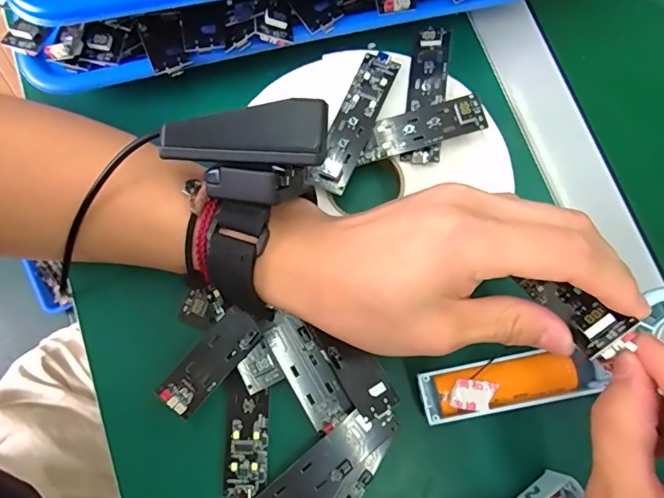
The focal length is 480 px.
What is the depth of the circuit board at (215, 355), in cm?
25.8
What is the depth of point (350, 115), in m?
0.286
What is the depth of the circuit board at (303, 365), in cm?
26.6
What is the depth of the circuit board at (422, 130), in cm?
28.3
